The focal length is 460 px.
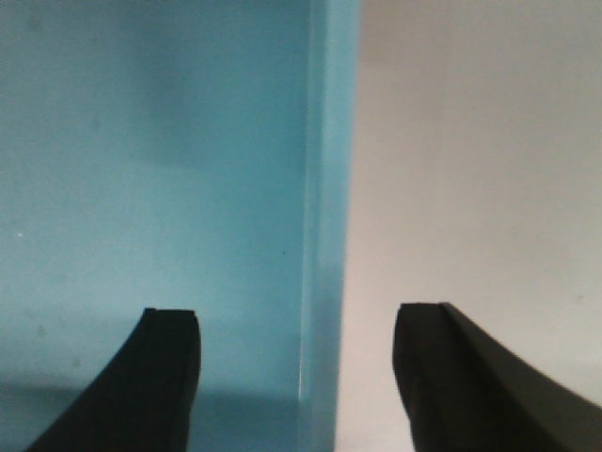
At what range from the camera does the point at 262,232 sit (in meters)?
0.192

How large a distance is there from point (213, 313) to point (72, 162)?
0.084m

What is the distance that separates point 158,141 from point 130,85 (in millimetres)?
24

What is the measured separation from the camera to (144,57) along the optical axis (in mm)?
181

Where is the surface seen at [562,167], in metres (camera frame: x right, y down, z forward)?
(0.106, -0.017, 0.190)

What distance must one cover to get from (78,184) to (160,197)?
3.3cm

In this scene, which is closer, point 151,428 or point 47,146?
point 151,428

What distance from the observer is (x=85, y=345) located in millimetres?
215

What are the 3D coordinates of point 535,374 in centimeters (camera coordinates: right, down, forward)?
(4.2, 2.9, 8.5)

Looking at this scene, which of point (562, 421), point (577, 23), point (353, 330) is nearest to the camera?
point (562, 421)

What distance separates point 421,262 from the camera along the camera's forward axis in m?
0.206

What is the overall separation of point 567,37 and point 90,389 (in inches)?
7.63

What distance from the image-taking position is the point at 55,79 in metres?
0.185

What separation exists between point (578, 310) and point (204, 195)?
0.168m

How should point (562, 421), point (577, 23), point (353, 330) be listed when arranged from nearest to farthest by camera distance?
point (562, 421) < point (577, 23) < point (353, 330)

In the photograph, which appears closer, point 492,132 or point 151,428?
point 151,428

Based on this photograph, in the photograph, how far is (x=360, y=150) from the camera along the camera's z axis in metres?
0.200

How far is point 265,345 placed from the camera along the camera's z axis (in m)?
0.213

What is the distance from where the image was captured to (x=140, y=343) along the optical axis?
9.8 cm

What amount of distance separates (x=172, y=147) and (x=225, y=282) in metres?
0.060

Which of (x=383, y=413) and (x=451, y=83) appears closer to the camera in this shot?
(x=451, y=83)

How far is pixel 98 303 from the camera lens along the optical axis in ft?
0.660

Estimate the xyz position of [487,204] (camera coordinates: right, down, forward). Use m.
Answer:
(0.079, -0.002, 0.197)
